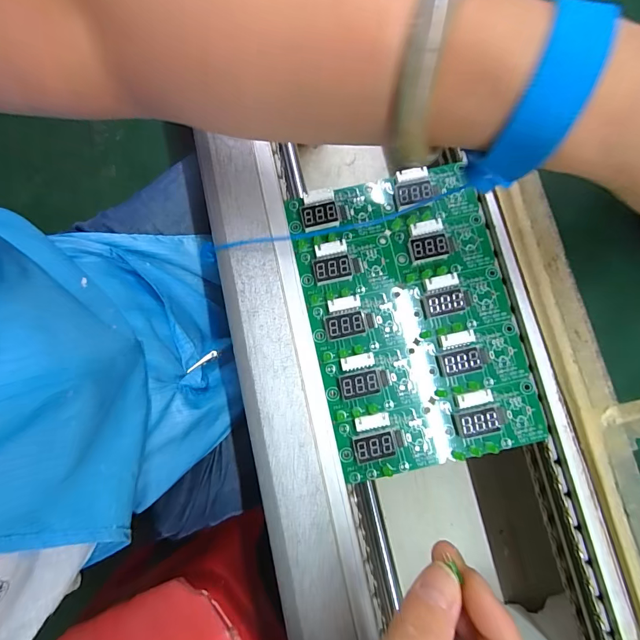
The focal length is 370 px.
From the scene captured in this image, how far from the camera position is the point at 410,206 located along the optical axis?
23.6 cm

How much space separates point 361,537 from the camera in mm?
216

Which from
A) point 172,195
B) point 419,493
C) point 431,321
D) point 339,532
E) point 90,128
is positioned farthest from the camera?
point 90,128

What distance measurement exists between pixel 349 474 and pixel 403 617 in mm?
80

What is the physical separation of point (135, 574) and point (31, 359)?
631mm

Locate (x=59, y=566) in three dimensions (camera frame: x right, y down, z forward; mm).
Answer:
(-161, 153, 229)

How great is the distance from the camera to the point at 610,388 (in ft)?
0.687

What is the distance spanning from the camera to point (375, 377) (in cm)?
22.0

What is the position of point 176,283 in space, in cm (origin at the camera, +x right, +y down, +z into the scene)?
(-15.6, -4.0, 40.0)

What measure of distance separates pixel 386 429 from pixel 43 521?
191mm

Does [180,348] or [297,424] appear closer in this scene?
[297,424]

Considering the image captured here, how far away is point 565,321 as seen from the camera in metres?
0.215

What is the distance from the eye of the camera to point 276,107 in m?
0.161

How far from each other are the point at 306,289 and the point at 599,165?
0.155 m

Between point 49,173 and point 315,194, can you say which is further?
point 49,173

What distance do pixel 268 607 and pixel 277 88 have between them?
705 mm

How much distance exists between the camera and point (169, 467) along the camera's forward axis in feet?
1.086

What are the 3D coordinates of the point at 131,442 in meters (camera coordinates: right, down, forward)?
(-0.136, 0.088, 0.264)

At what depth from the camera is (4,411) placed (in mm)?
162

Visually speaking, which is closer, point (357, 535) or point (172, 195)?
point (357, 535)

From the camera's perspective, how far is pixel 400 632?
142 millimetres

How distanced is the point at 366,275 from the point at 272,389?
0.301ft

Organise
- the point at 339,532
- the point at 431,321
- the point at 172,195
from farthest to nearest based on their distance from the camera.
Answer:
the point at 172,195
the point at 431,321
the point at 339,532
